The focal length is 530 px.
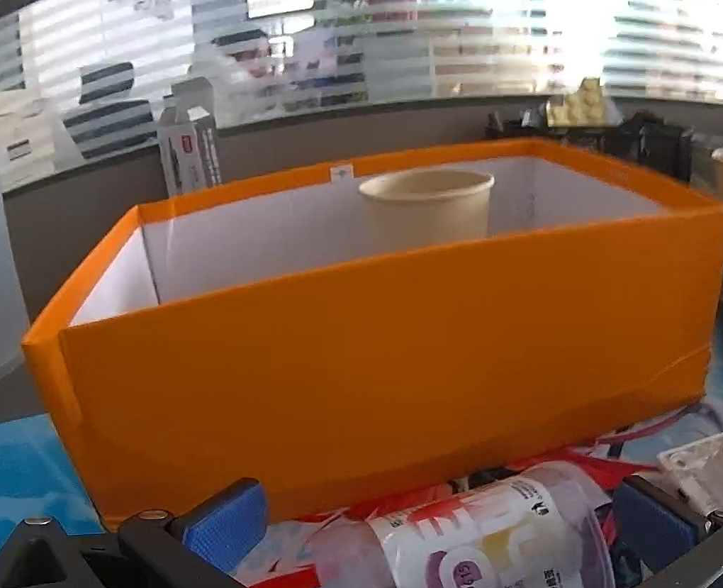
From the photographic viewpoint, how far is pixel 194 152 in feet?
1.417

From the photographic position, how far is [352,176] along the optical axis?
0.342 m

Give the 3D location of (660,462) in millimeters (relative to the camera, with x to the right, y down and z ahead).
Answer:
(115, 64, 173)

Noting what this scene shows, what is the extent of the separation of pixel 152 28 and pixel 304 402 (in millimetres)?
454

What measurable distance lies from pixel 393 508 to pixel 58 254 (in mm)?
490

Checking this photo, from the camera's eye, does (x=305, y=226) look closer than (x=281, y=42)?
Yes

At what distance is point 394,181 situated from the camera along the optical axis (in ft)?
1.027

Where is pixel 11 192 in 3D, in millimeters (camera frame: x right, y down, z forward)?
(-393, -122, 489)

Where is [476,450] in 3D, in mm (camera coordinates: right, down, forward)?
(45, 62, 199)

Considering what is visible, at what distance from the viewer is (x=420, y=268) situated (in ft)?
0.543

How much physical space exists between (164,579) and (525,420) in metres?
0.158

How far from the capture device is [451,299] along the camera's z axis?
0.171 m

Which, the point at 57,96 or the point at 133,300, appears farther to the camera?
the point at 57,96

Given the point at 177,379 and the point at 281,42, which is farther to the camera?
the point at 281,42

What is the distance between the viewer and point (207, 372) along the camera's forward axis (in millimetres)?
165

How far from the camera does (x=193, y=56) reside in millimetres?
467

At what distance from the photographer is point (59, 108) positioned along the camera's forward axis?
470 mm

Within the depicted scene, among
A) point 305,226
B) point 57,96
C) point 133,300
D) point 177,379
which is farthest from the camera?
point 57,96

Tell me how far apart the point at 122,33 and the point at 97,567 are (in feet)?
1.711

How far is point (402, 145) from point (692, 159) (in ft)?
0.982

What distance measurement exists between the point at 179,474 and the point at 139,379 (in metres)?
0.040

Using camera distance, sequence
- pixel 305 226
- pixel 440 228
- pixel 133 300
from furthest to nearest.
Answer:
pixel 305 226 → pixel 133 300 → pixel 440 228

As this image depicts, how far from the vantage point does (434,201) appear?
259mm
